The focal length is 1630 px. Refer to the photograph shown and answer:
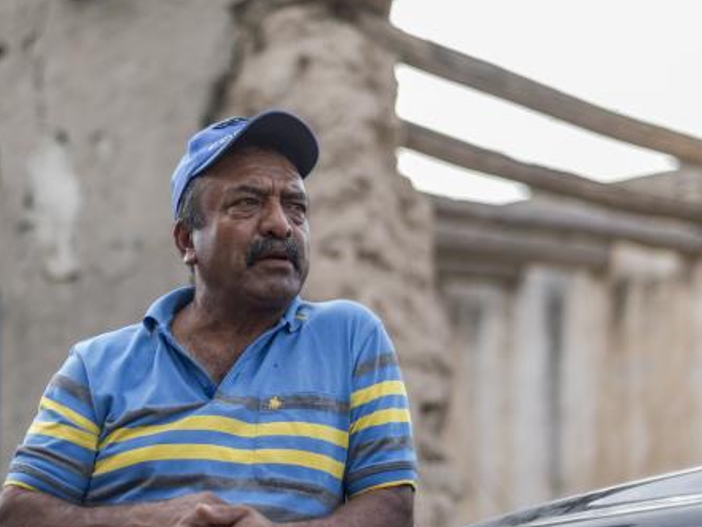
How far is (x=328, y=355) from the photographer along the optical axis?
84.6 inches

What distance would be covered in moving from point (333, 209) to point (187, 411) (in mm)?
2040

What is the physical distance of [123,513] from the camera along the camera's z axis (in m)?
1.99

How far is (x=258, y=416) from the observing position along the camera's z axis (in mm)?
2057

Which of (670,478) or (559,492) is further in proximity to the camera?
(559,492)

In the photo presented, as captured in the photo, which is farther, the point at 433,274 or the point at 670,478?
the point at 433,274

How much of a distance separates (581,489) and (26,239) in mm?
1870

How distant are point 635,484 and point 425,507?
2355mm

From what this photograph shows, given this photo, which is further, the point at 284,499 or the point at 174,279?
the point at 174,279

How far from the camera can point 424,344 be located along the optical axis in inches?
164

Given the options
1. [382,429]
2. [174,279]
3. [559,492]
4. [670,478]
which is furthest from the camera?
[559,492]

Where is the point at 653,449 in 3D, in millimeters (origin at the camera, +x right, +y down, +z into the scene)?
(994, 614, 5434)

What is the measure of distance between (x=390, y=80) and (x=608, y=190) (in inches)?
49.4

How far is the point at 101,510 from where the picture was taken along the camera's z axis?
2.01 metres

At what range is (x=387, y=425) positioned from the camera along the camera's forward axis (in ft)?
6.87

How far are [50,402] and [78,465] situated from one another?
0.10 metres

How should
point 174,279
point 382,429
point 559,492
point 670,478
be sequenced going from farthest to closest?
point 559,492 > point 174,279 > point 382,429 > point 670,478

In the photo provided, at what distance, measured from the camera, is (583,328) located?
5.28m

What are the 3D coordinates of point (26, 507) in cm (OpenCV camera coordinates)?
(-41, 31, 205)

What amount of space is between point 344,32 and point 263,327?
6.93ft

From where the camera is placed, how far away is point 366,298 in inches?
159

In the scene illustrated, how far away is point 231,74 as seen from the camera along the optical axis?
4.33 m

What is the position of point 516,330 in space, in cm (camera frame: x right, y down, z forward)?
(51, 21, 506)
